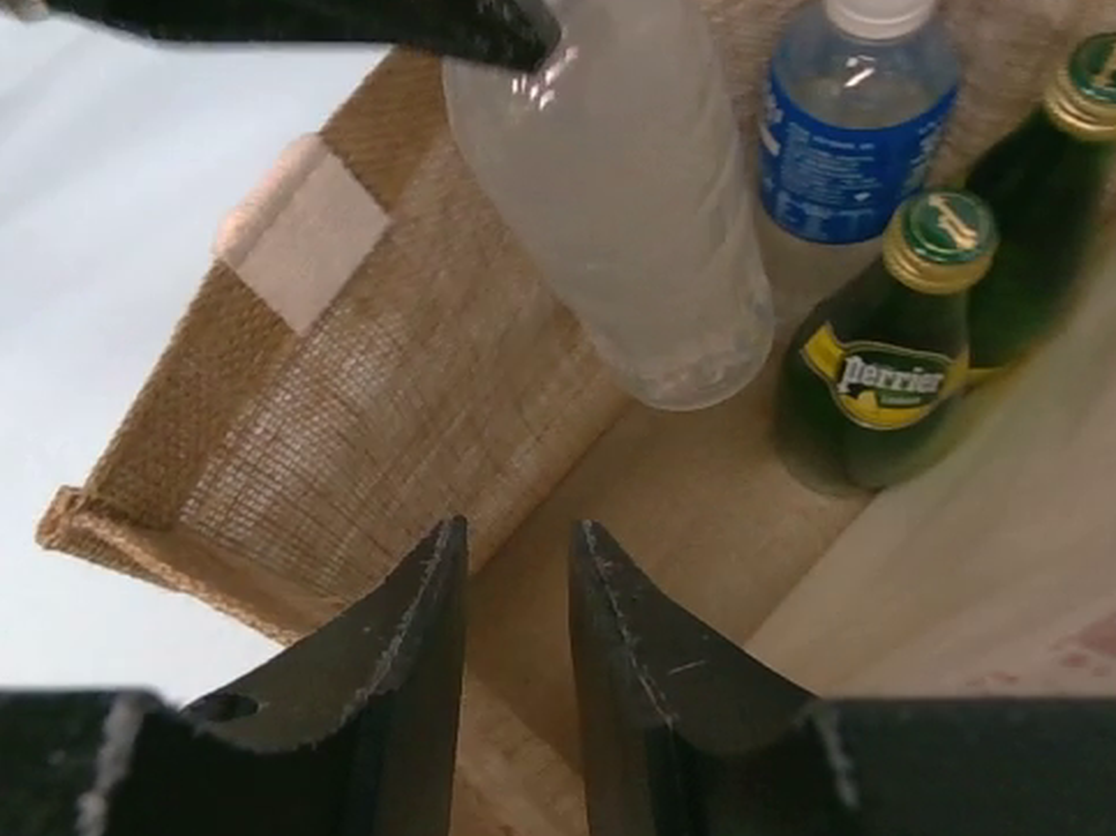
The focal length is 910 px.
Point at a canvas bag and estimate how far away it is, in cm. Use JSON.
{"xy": [278, 460], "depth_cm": 23.4}
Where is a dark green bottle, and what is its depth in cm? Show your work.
Pixel: (874, 368)
Opposite edges: (808, 320), (967, 359)
Span in the image = sqrt((967 - 808)**2 + (359 - 320)**2) = 164 px
Actual span ~ 5.5 cm
Depth = focal length * actual span / span in the image = 910 * 5.5 / 164 = 30.5 cm
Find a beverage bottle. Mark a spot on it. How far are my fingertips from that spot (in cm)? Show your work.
Where the fingertips would meet: pixel (516, 535), depth ~ 14.9 cm
Beverage bottle: pixel (608, 155), depth ~ 19.1 cm
Ahead = object depth - fingertip depth = 19.1 - 14.9 = 4.2 cm
Right of the fingertips ~ 1.9 cm
Down from the fingertips ~ -7.5 cm
Straight-line distance = sqrt(ahead**2 + right**2 + down**2) = sqrt(4.2**2 + 1.9**2 + (-7.5)**2) = 8.8 cm
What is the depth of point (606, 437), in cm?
43.5
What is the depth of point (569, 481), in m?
0.431
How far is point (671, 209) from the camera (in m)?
0.210
